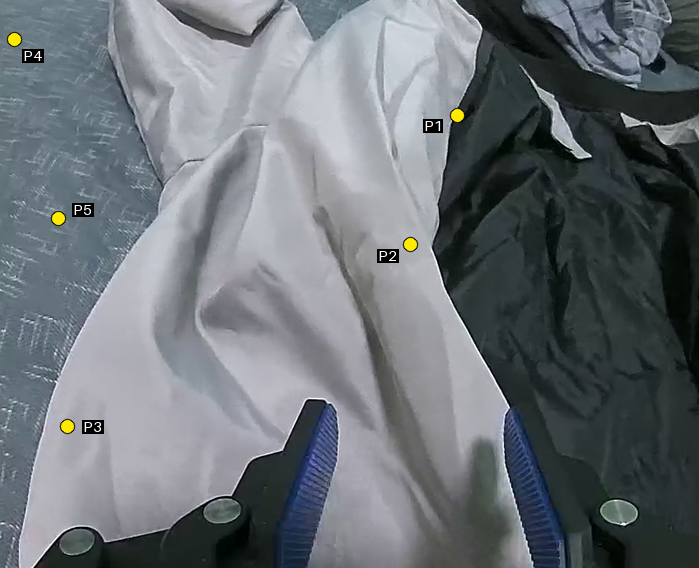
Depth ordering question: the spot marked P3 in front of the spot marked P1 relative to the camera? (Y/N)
Y.

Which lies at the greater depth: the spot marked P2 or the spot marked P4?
The spot marked P4.

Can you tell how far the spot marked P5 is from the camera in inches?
8.2 in.

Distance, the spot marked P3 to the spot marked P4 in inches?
11.4 in.

